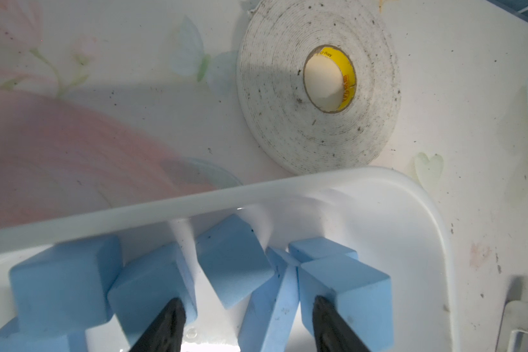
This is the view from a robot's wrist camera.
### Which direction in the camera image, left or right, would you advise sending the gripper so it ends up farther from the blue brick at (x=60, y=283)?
right

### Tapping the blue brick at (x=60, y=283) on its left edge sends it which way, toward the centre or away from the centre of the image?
toward the centre

